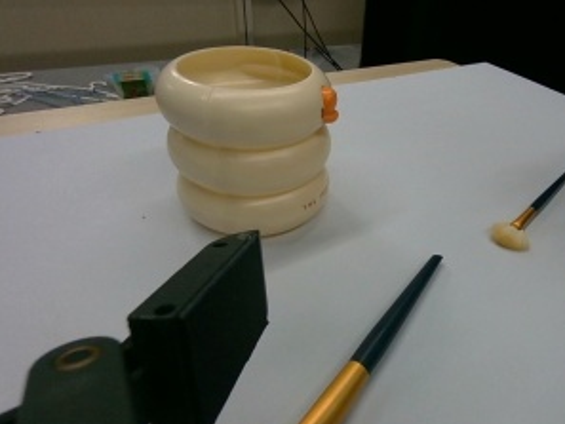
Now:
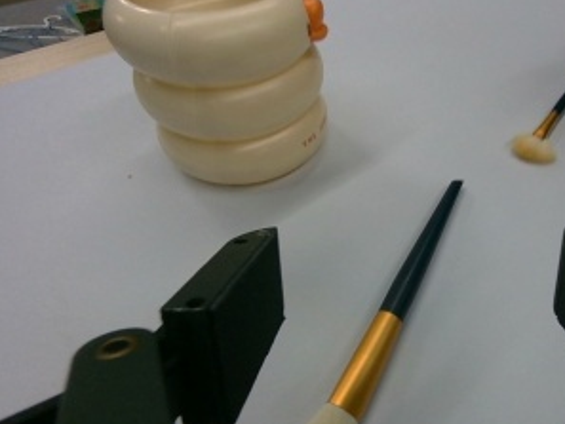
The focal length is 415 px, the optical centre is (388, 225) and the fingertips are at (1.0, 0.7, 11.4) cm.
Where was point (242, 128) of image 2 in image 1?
[252, 186]
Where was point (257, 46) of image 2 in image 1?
[277, 120]
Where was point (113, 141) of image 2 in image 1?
[134, 186]
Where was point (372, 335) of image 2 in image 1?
[339, 382]
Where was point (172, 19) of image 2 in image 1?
[212, 92]
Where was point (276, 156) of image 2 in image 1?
[278, 215]
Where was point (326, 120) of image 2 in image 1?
[327, 190]
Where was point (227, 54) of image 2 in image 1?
[251, 123]
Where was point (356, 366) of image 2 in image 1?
[320, 408]
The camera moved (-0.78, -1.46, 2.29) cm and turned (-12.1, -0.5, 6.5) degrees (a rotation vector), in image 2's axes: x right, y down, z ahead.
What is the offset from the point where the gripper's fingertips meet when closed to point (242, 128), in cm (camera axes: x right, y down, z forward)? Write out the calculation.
Same point in image 1: (252, 186)
Lens distortion: small, but the shift is too small to rely on once the turn is undone
Depth ≈ 21.1 cm
Right of the camera = (x - centre x) * depth / focal length = (242 - 388) * 21.1 / 415 = -7.4 cm
Down from the camera = (y - centre y) * depth / focal length = (128 - 225) * 21.1 / 415 = -4.9 cm
From the fingertips = (right, down, depth) - fingertips = (-7.4, -4.9, 21.1) - (1.0, 0.7, 11.4) = (-8.4, -5.6, 9.7) cm
Would the fingertips close on that exact spot? no
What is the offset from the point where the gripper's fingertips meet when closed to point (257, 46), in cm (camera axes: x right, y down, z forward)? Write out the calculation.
Same point in image 1: (277, 120)
Lens distortion: small, but the shift is too small to rely on once the turn is undone
Depth ≈ 18.6 cm
Right of the camera = (x - centre x) * depth / focal length = (257 - 388) * 18.6 / 415 = -5.9 cm
Down from the camera = (y - centre y) * depth / focal length = (46 - 225) * 18.6 / 415 = -8.0 cm
From the fingertips = (right, down, depth) - fingertips = (-5.9, -8.0, 18.6) - (1.0, 0.7, 11.4) = (-6.9, -8.7, 7.2) cm
Would the fingertips close on that exact spot? no
